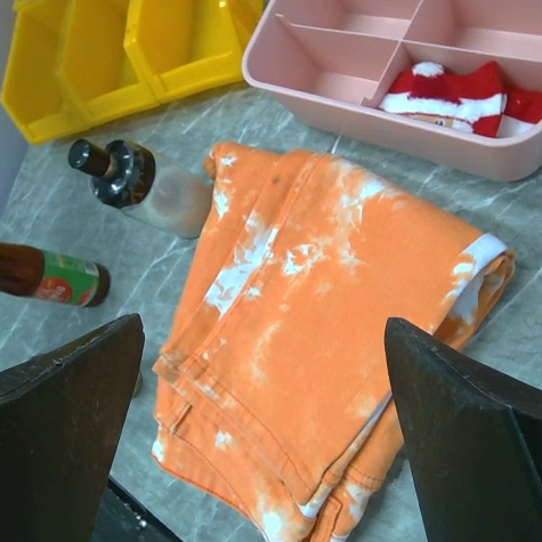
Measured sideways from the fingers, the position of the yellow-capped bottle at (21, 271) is twenty-four centimetres to the left.
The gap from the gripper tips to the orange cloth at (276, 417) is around twenty-one centimetres.
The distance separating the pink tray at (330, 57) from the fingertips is thirty-two centimetres.
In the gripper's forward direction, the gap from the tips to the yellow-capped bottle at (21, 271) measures nineteen centimetres.
